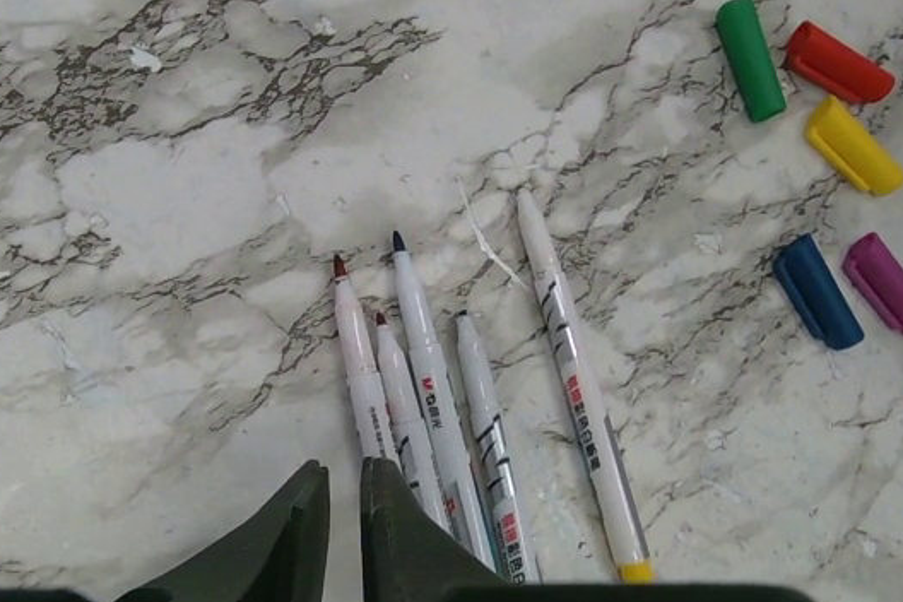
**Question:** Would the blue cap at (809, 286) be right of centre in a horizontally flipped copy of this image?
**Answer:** no

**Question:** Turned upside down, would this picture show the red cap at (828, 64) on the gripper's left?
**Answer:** yes

